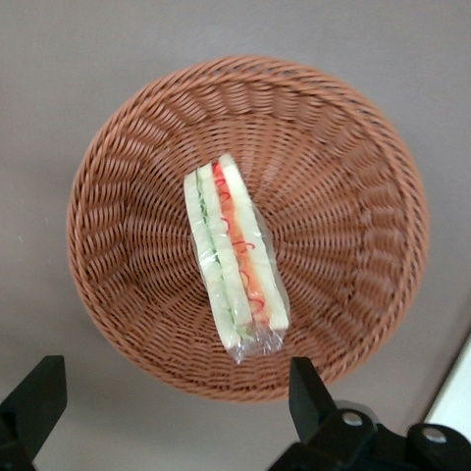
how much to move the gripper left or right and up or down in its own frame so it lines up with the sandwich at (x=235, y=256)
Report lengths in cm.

right 3.1 centimetres, up 2.3 centimetres

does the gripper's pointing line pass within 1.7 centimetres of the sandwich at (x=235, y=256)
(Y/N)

N

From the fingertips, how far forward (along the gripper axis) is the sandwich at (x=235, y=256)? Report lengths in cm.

about 11.0 centimetres

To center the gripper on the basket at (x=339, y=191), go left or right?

right

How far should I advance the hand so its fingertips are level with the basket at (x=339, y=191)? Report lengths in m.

about 0.179 metres

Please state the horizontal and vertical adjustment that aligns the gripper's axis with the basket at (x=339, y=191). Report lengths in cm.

right 12.6 centimetres, up 6.6 centimetres

